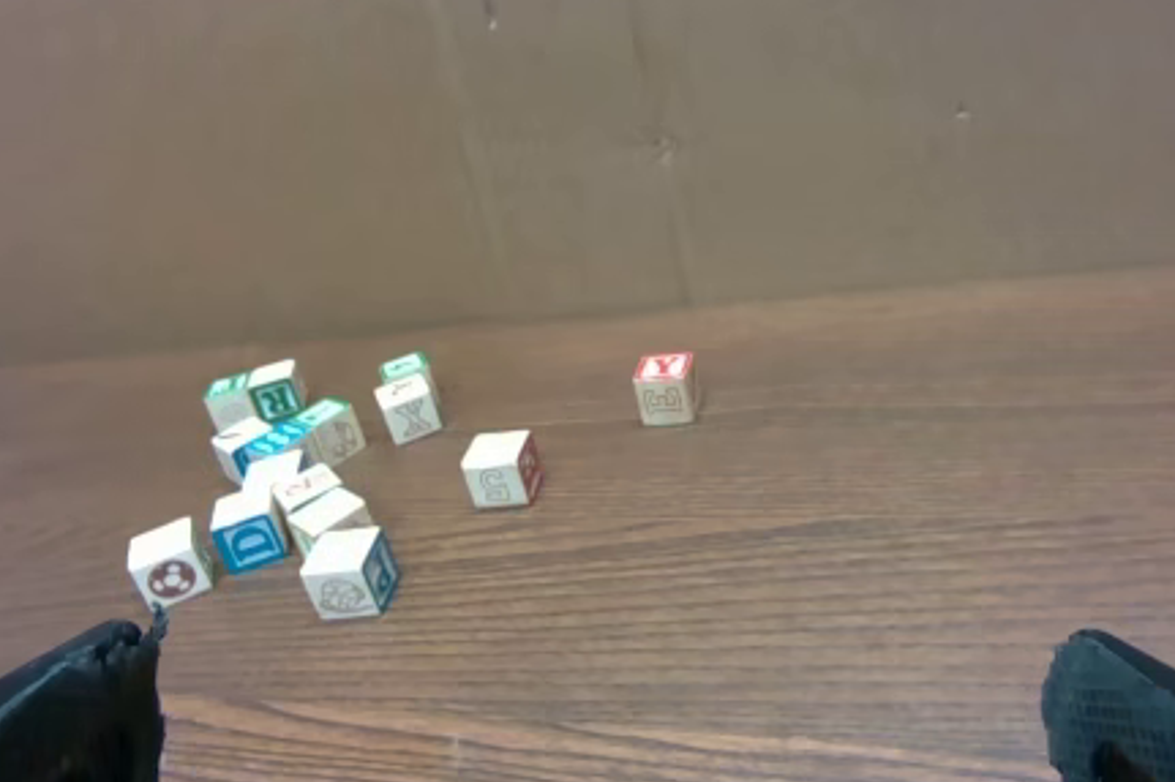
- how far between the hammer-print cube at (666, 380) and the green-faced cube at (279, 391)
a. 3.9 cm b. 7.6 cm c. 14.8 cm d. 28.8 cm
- d.
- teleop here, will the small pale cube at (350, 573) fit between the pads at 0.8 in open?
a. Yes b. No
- b.
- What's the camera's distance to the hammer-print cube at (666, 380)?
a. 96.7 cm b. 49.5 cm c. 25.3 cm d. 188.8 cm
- b.
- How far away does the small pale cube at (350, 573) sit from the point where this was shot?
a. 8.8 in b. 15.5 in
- b.
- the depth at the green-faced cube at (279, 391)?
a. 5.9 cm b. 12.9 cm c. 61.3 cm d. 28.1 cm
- c.
